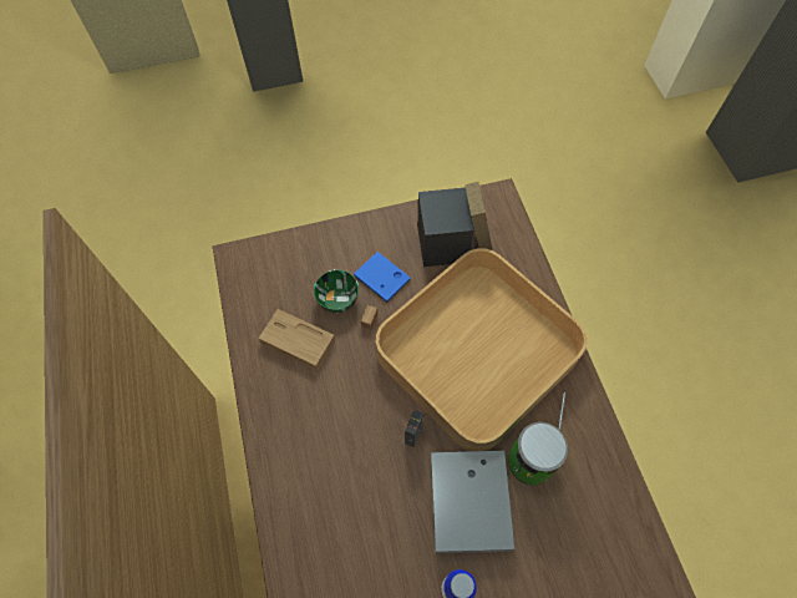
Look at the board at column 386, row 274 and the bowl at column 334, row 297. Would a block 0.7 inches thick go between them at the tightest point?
Yep.
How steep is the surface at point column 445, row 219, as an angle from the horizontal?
0°.
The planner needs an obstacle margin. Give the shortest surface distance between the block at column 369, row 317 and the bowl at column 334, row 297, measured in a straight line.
0.9 inches.
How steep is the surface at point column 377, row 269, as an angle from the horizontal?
0°.
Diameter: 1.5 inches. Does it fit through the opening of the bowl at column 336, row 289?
Yep.
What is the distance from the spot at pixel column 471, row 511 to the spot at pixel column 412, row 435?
5.7 inches.
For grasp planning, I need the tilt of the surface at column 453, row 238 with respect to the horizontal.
89°.
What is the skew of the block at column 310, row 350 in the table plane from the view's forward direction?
62°.
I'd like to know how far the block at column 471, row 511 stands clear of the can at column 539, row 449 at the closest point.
0.4 inches.
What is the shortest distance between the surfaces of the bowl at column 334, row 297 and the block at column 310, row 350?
1.4 inches.
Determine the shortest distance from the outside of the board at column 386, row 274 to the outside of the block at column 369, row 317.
1.1 inches.
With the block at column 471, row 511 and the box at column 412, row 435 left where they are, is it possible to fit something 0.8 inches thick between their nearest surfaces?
Yep.
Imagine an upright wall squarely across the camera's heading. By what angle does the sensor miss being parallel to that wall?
63°.
